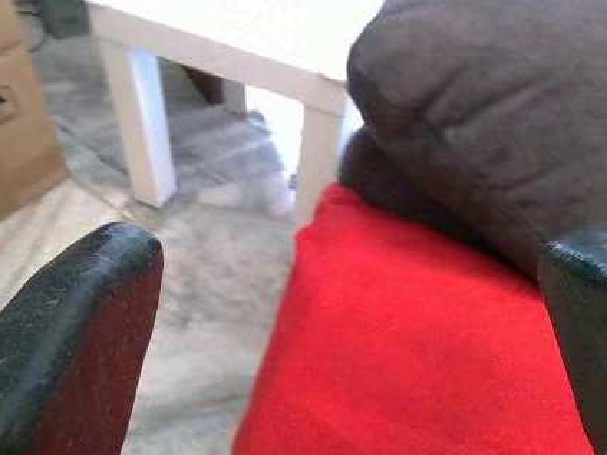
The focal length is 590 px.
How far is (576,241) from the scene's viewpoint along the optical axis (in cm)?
9.3

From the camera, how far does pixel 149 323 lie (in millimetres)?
100

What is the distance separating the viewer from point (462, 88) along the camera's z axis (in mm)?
238

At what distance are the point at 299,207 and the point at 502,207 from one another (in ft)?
1.729

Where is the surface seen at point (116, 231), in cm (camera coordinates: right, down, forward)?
(-3.0, 0.1, 9.4)

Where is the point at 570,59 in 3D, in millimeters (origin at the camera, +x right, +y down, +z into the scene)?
(104, -65, 222)

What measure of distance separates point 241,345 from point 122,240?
68.9cm

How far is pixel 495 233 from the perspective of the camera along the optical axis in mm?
255

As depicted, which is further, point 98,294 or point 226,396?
point 226,396

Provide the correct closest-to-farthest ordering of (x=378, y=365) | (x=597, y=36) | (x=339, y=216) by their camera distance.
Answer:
(x=597, y=36) → (x=378, y=365) → (x=339, y=216)

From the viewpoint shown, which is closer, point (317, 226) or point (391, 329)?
point (391, 329)

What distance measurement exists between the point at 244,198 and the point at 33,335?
2.841ft

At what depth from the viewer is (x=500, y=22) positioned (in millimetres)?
235

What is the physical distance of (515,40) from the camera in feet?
0.755

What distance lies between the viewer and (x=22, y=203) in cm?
88.8

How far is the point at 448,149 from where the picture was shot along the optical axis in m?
0.250

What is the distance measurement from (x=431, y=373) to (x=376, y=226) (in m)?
0.093

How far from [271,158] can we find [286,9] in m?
0.349

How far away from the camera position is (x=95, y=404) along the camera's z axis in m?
0.072

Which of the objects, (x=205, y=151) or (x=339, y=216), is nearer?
(x=339, y=216)

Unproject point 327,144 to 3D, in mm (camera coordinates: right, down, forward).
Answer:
(27, -94, 653)

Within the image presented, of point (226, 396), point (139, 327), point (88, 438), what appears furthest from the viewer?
point (226, 396)

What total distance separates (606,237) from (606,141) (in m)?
0.147
